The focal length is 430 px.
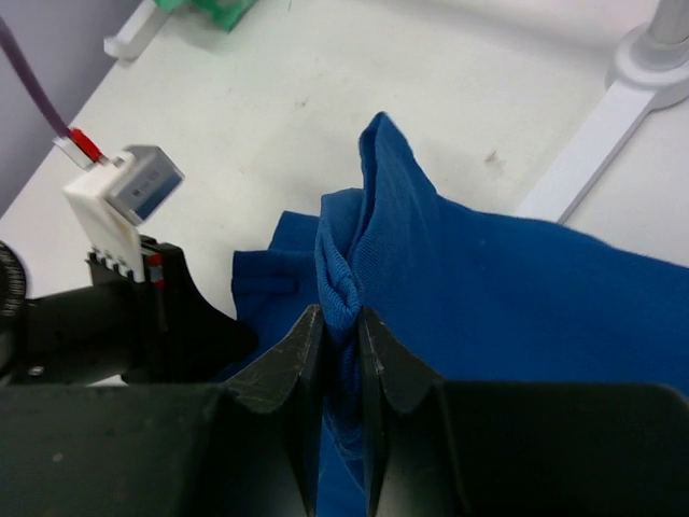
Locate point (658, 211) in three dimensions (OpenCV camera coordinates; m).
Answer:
(0.223, -0.032, 0.294)

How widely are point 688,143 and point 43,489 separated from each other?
39.4 centimetres

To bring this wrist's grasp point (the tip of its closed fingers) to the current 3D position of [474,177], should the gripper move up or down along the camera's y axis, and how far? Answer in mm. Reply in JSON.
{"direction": "up", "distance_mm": 85}

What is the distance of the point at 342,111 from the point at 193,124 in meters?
0.173

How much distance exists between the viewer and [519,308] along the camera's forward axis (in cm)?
28.8

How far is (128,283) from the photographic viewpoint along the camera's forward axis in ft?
0.792

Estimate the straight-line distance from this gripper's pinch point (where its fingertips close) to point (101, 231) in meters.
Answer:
0.162

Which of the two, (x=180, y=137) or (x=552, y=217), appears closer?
(x=552, y=217)

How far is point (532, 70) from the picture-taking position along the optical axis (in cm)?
35.5

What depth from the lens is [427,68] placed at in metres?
0.388

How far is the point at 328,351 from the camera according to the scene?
12.6 cm

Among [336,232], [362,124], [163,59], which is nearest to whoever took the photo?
[336,232]

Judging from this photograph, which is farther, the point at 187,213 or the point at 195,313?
the point at 187,213

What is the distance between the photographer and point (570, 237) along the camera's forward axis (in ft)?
0.959

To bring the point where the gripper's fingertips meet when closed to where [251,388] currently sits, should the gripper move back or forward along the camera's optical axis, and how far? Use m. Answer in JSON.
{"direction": "back", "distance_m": 0.072}

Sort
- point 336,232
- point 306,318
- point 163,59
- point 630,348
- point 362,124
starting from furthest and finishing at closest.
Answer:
1. point 163,59
2. point 362,124
3. point 630,348
4. point 336,232
5. point 306,318

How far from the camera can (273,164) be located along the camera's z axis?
412 mm

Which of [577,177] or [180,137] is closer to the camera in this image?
[577,177]

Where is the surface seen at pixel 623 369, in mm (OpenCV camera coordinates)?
(177, 71, 262)

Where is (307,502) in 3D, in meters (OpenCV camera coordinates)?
(-0.007, 0.051, 0.088)

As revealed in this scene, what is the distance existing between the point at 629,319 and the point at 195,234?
1.196ft

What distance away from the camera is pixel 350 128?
0.395 meters

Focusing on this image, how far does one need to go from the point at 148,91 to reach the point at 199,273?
0.831 feet

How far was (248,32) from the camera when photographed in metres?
0.476

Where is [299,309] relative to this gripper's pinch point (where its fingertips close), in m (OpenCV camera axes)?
(-0.033, 0.021, 0.190)

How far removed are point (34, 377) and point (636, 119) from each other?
0.412 metres

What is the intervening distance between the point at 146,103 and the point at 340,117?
0.251 metres
